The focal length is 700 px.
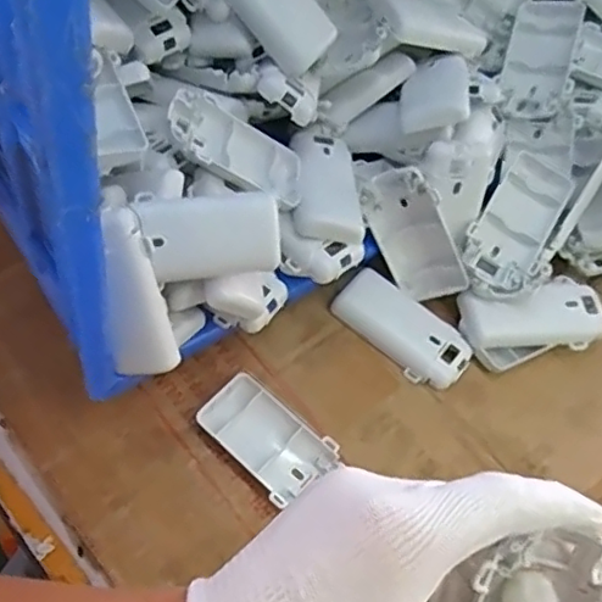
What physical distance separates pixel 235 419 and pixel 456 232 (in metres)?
0.190

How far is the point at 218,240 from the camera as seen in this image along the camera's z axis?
37.9cm

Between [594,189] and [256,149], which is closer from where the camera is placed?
[256,149]

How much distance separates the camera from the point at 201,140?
1.406ft

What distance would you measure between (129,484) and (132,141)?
0.200 metres

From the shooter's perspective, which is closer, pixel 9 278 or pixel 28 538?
pixel 28 538

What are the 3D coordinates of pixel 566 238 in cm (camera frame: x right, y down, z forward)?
(17.7, -4.1, 50.7)

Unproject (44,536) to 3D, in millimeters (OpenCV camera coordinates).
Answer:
(-152, 140, 390)

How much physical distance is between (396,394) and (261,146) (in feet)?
0.598

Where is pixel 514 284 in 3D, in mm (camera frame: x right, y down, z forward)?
(136, -9, 479)

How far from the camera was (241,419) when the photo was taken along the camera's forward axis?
1.420 feet

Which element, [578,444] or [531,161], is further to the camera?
[531,161]

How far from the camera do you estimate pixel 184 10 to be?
0.445 metres

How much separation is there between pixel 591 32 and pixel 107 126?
381 mm

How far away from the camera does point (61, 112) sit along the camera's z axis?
0.229 m

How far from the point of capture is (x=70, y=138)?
23.7 centimetres

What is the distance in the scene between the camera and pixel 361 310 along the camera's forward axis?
481 mm

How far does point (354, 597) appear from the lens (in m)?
0.213

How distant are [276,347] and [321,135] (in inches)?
5.94

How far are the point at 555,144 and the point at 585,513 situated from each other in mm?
371

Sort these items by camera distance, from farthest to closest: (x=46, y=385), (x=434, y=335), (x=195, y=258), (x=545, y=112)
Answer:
(x=545, y=112)
(x=434, y=335)
(x=46, y=385)
(x=195, y=258)

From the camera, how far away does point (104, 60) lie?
39.3cm

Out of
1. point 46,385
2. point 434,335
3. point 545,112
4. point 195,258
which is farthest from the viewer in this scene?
point 545,112
